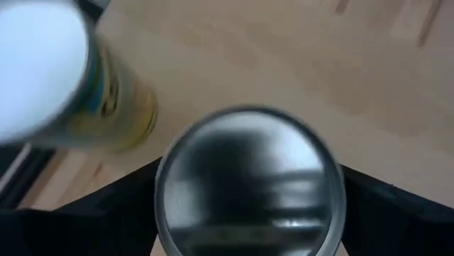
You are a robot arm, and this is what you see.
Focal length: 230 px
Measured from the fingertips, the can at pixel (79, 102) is 76 millimeters away.
